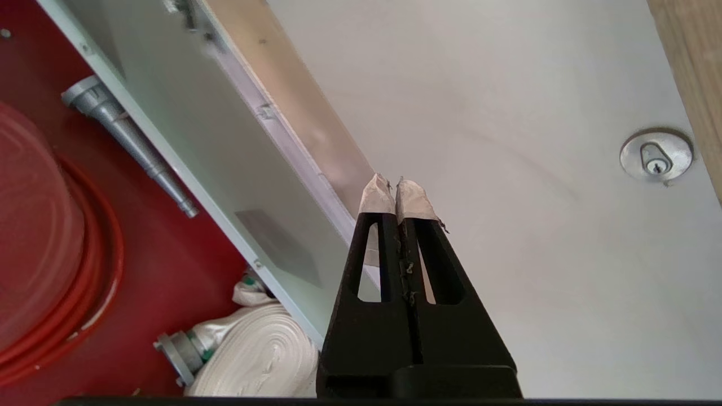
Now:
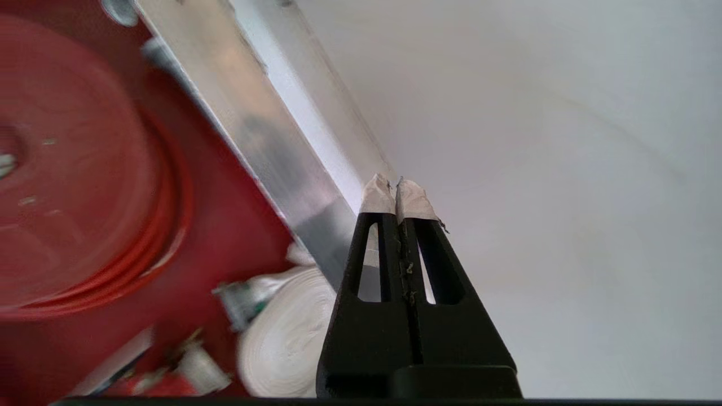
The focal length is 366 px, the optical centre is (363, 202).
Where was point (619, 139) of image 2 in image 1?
[522, 162]
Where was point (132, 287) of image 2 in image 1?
[56, 355]
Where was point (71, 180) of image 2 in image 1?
out of view
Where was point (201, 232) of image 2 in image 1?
[136, 283]
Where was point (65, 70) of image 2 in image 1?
out of view
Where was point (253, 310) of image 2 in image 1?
[199, 361]
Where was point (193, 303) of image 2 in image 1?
[131, 361]
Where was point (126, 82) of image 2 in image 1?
[41, 131]
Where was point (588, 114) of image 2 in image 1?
[496, 143]
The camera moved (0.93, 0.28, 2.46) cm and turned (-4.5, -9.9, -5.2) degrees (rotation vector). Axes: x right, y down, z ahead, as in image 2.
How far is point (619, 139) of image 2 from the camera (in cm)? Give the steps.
Same point in image 1: (522, 162)
Lens distortion: small
With the camera's turn undone = (522, 162) rotated by (4.5, 9.9, 5.2) degrees = (611, 146)
Parallax in x = 611 - 619 = -8 px, too small to triangulate
Depth ≈ 29.2 cm
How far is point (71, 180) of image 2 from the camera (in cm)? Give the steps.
Same point in image 1: out of view, so can't triangulate
Depth ≈ 50.4 cm
